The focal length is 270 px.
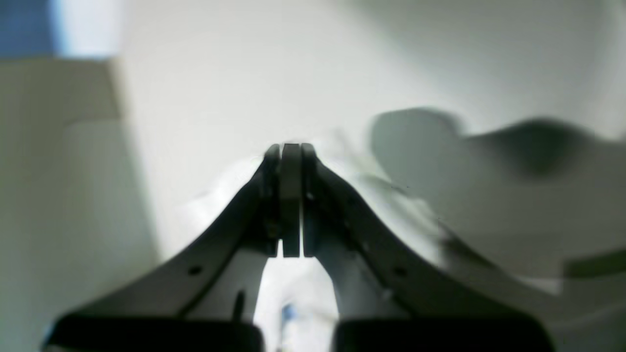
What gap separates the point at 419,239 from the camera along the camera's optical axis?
136 mm

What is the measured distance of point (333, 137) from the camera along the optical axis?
0.534 feet

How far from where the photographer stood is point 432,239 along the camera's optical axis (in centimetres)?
13.0

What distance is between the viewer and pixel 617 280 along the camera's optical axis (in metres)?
0.085

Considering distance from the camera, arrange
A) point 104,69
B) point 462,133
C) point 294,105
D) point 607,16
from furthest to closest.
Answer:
point 104,69
point 294,105
point 462,133
point 607,16

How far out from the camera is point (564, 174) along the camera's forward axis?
0.090m

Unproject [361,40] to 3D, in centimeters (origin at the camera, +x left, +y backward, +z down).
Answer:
(-2.4, -13.3, -6.8)

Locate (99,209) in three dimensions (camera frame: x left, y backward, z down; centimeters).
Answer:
(37.9, -47.2, 6.0)

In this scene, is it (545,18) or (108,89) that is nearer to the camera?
(545,18)

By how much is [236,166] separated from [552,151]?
23.4 centimetres

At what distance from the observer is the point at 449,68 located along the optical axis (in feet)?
0.351

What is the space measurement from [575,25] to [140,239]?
0.636 metres

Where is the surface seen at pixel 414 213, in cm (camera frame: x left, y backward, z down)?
(-5.1, -13.5, 1.9)

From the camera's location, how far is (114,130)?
1.530ft

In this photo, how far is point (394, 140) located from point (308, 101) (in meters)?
0.064

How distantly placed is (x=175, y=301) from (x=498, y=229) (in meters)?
0.117

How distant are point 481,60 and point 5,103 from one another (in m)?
0.576

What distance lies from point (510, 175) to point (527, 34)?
4.9 cm

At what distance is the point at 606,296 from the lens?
0.088 m

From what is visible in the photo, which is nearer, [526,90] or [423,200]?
[526,90]

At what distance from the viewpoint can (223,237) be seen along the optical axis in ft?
0.226

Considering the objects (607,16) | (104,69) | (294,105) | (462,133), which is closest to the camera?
(607,16)

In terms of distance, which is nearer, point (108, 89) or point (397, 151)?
point (397, 151)
